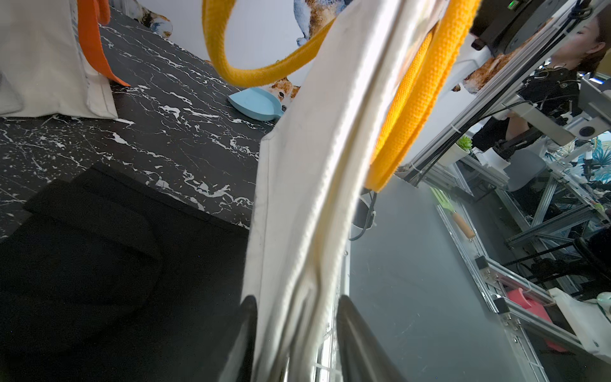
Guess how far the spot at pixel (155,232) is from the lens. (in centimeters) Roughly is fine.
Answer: 29 cm
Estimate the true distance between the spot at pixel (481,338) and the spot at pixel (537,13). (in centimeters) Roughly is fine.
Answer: 53 cm
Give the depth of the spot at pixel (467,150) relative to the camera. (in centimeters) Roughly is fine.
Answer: 83 cm
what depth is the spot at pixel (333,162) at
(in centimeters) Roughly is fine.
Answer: 8 cm
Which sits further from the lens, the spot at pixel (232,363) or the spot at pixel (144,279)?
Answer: the spot at pixel (144,279)
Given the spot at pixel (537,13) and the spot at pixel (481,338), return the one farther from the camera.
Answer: the spot at pixel (481,338)
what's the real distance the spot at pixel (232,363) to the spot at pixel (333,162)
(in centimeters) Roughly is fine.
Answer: 7 cm
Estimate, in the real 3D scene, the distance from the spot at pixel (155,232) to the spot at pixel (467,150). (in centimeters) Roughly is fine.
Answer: 103 cm
